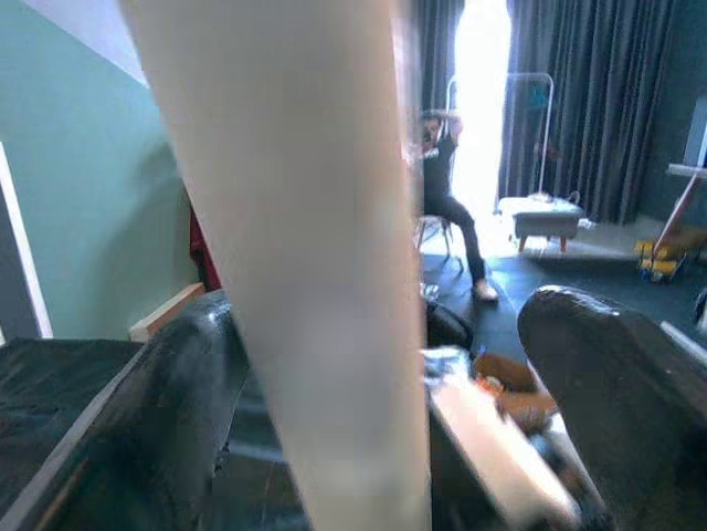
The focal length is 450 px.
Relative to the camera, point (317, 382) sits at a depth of 8.0 cm.
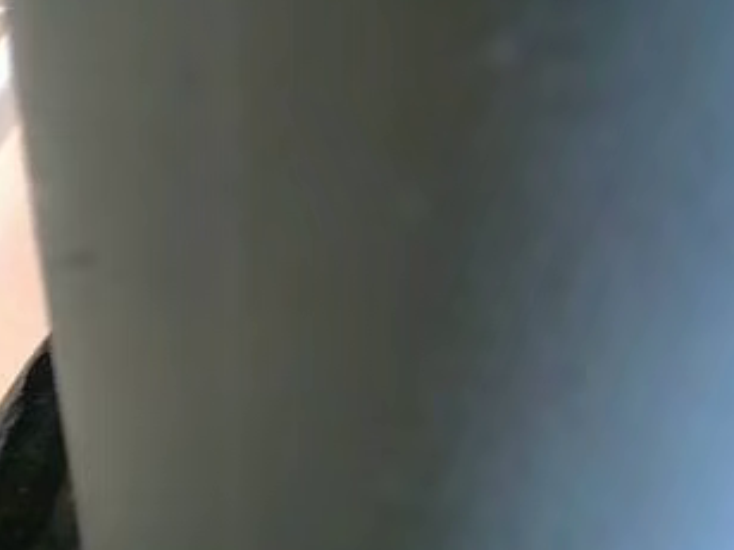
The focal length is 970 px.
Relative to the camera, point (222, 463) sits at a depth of 5.6 cm.
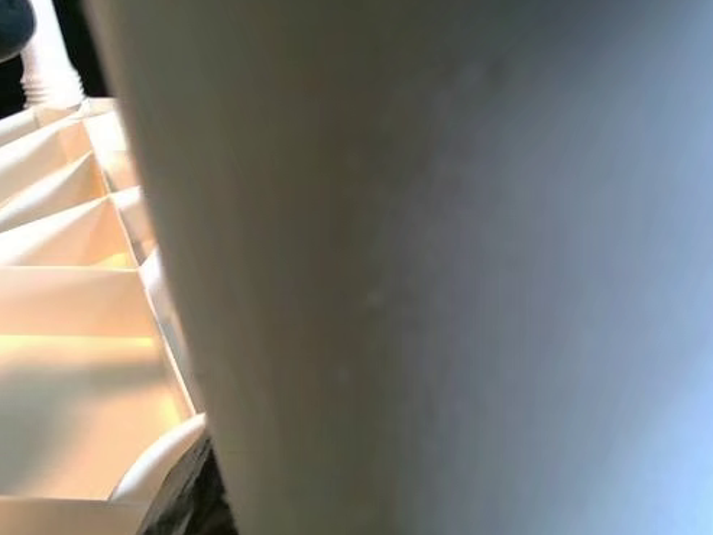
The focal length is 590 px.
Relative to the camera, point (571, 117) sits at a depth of 4.3 cm.
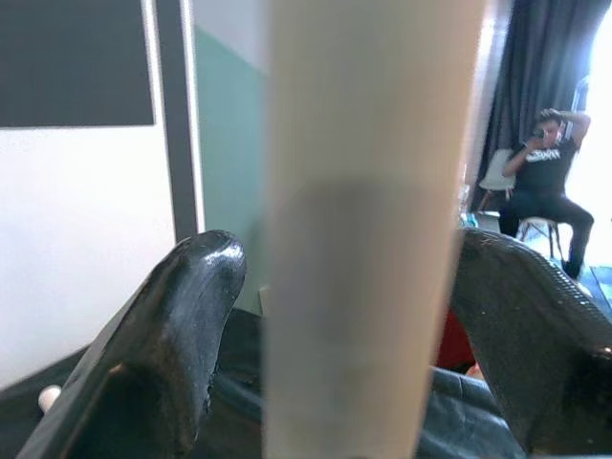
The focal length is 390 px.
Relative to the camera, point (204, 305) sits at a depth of 7.2 cm.
